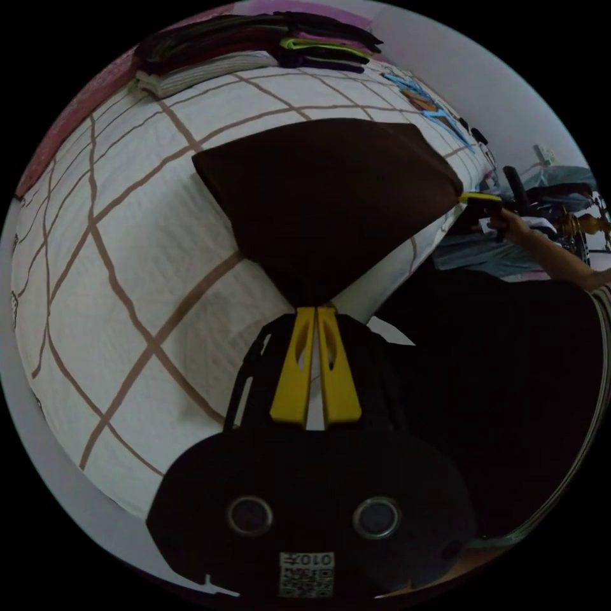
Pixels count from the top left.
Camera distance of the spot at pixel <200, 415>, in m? 0.201 metres.
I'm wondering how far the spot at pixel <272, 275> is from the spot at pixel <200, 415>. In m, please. 0.221 metres.
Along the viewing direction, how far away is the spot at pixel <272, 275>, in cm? 21.4 centimetres.
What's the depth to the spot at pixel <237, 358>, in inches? 8.4 inches.
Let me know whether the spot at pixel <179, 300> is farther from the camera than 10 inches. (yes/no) No.
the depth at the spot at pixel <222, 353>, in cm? 20.7 centimetres.
